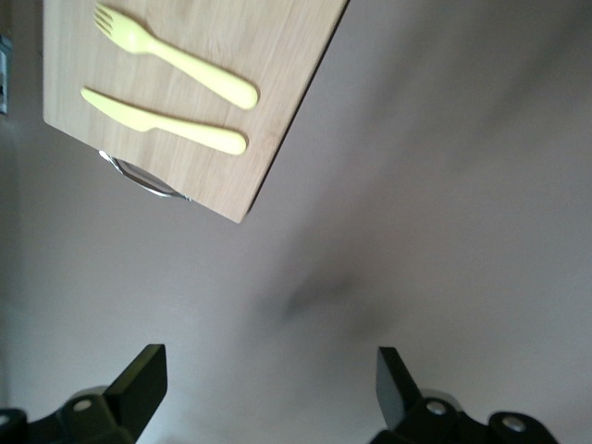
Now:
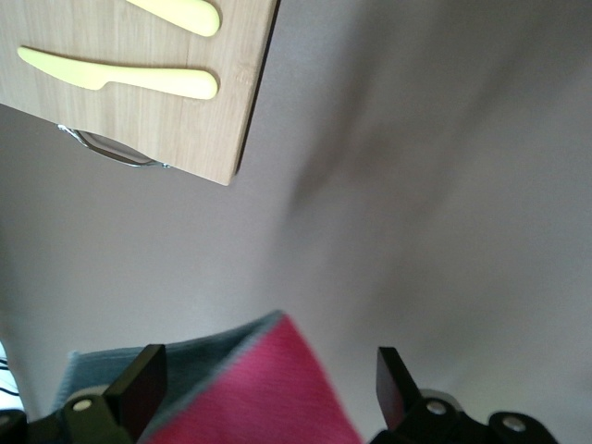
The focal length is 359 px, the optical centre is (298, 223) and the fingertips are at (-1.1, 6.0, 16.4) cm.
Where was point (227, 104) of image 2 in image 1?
[251, 161]
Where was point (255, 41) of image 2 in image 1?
[283, 117]
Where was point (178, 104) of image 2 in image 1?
[210, 154]
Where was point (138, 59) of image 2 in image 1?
[183, 114]
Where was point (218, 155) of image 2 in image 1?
[236, 198]
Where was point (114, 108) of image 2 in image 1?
[153, 147]
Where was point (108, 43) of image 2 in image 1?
[161, 98]
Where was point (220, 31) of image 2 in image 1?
[256, 106]
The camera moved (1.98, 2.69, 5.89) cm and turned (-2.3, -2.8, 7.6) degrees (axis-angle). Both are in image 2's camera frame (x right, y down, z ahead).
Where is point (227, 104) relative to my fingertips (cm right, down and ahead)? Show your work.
Same point in image 1: (251, 161)
Lens distortion: small
Corrected for the turn = (251, 161) rotated by (2.3, 2.8, -7.6) degrees = (260, 152)
Shift in y = 152 - 104 = 48 px
Pixels from centre = 152 - 223 = -71 px
Depth = (focal length × move down - pixels from centre × move ahead) / shift = (359 × 2.69 - (-71) × 5.89) / 48 = (965.71 - (-418.19)) / 48 = 1383.9 / 48 = 28.8 cm
Right of the camera = (x - centre x) × depth / focal length = (227 - 298) × 28.8 / 359 = -5.7 cm
Down from the camera = (y - centre y) × depth / focal length = (104 - 223) × 28.8 / 359 = -9.5 cm
Offset = (right, down, depth) - fingertips = (-5.7, -9.5, 28.8) - (-1.1, 6.0, 16.4) = (-4.6, -15.5, 12.4) cm
If I closed now, would that point be between the fingertips? no
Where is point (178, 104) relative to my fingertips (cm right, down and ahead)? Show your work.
Same point in image 1: (210, 154)
Lens distortion: small
Corrected for the turn = (210, 154) rotated by (2.3, 2.8, -7.6) degrees = (218, 151)
Shift in y = 151 - 104 = 47 px
Pixels from centre = 151 - 223 = -72 px
Depth = (focal length × move down - pixels from centre × move ahead) / shift = (359 × 2.69 - (-72) × 5.89) / 47 = (965.71 - (-424.08)) / 47 = 1389.79 / 47 = 29.6 cm
Right of the camera = (x - centre x) × depth / focal length = (178 - 298) × 29.6 / 359 = -9.9 cm
Down from the camera = (y - centre y) × depth / focal length = (104 - 223) × 29.6 / 359 = -9.8 cm
Offset = (right, down, depth) - fingertips = (-9.9, -9.8, 29.6) - (-1.1, 6.0, 16.4) = (-8.8, -15.8, 13.2) cm
If I closed now, would that point be between the fingertips? no
